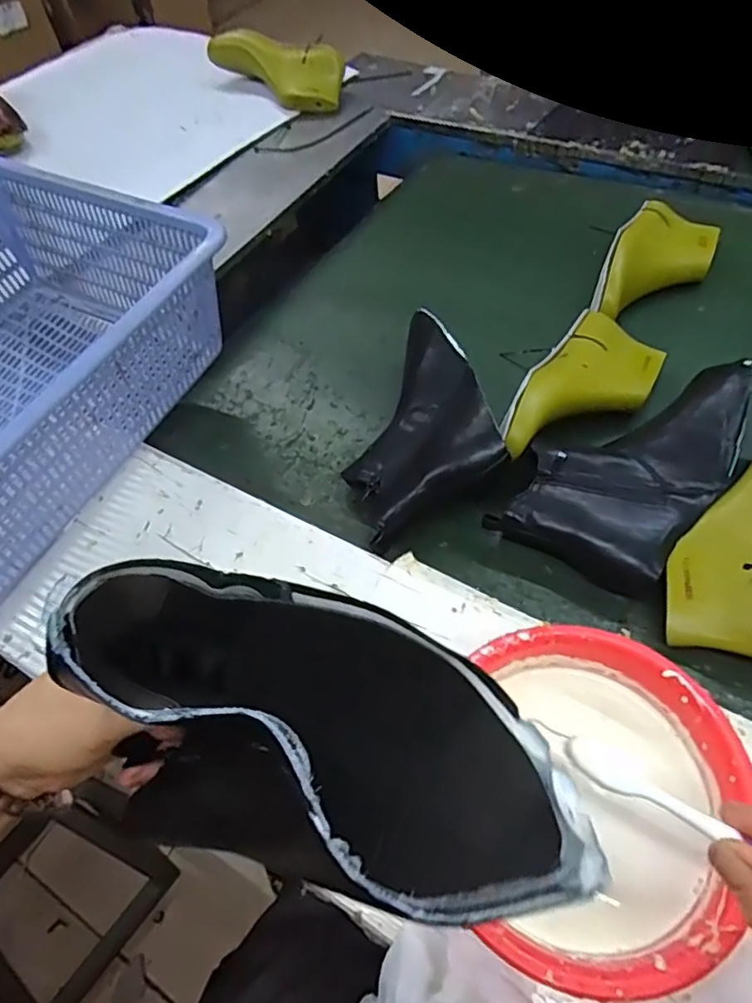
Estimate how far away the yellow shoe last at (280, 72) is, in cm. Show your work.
Edge pixels: (207, 54), (343, 80)
True size ~ 24.1 cm
Size in pixels = sqrt((343 - 207)**2 + (80 - 54)**2) = 138 px
Focal length ~ 600 px
Distance from the camera = focal length * true size / size in pixels = 600 * 24.1 / 138 = 104.8 cm
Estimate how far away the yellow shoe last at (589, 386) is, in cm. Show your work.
Edge pixels: (626, 332), (512, 458)
True size ~ 17.4 cm
Size in pixels = sqrt((626 - 512)**2 + (458 - 332)**2) = 170 px
Distance from the camera = focal length * true size / size in pixels = 600 * 17.4 / 170 = 61.4 cm
